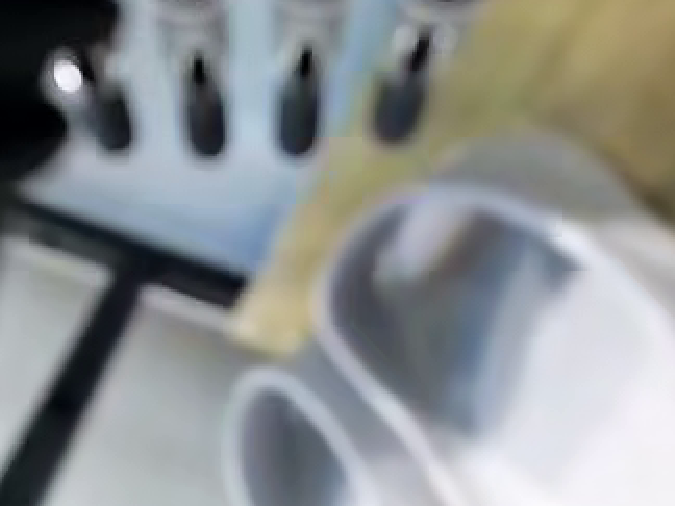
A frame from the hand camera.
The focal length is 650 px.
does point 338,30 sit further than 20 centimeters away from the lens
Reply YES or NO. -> NO.
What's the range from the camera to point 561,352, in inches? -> Maybe 6 inches.
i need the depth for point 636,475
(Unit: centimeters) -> It's 14 centimeters away.
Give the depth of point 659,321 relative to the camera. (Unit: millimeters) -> Approximately 130 millimeters.
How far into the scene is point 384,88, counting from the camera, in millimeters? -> Looks like 121 millimeters.
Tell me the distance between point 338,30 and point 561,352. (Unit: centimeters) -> Roughly 10 centimeters.
